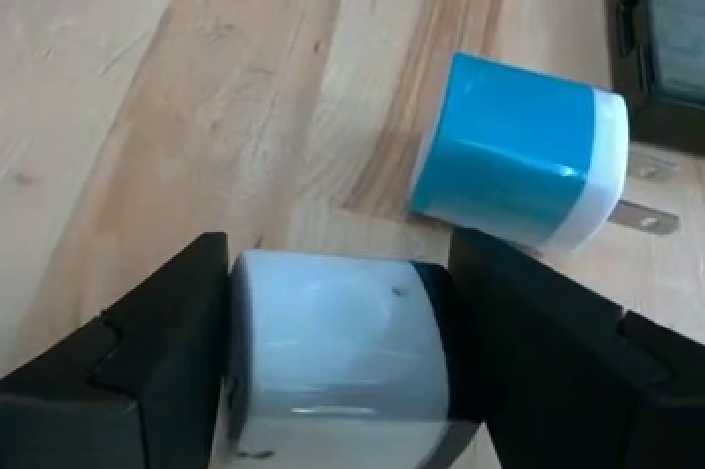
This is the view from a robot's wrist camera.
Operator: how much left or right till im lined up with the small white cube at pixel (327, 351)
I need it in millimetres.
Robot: left 6 mm
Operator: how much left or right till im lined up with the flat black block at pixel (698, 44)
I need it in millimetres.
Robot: right 88 mm
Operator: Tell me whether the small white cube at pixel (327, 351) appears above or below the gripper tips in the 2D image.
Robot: below
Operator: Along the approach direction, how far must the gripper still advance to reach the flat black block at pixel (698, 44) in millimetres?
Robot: 62 mm
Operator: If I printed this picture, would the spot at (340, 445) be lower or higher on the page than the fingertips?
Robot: lower
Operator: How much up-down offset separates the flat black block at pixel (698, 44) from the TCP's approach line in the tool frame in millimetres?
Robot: up 26 mm
